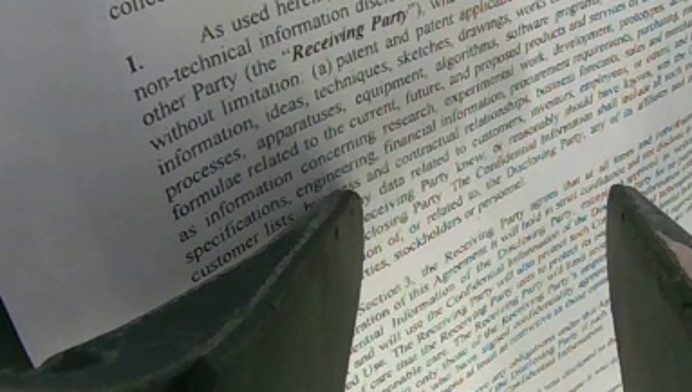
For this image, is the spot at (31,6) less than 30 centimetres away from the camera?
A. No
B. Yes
B
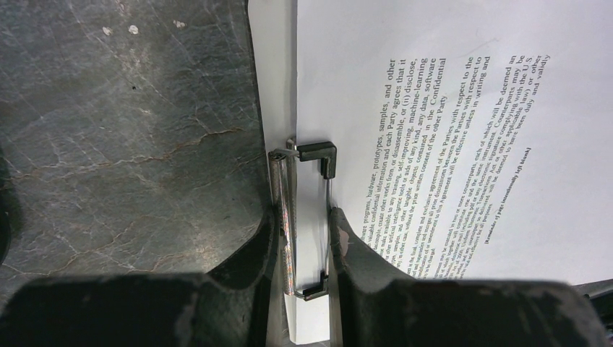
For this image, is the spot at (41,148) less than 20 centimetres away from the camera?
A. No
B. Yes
B
